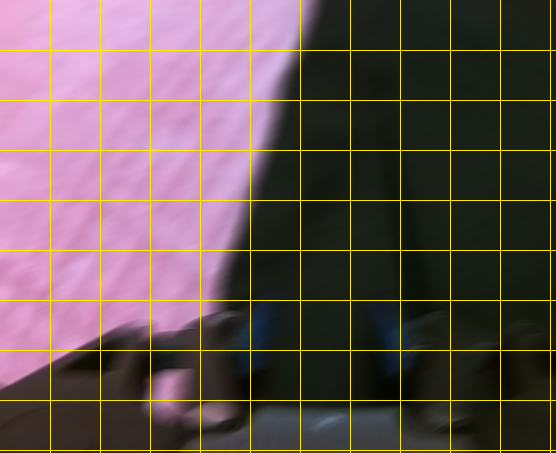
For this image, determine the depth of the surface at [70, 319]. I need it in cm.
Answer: around 16.9 centimetres
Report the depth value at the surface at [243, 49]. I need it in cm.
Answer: around 23.5 centimetres
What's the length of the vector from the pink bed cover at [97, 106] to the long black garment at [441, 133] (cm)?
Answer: around 20.6 centimetres
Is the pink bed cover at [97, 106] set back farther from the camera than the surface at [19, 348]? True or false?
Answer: true
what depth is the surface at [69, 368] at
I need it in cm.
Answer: around 7.7 centimetres
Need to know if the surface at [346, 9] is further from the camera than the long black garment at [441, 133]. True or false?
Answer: true
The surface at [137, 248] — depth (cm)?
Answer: around 18.5 centimetres
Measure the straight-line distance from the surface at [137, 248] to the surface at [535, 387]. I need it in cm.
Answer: around 17.3 centimetres
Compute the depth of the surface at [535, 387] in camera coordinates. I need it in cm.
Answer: around 5.9 centimetres
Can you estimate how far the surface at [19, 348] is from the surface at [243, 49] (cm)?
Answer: around 21.8 centimetres
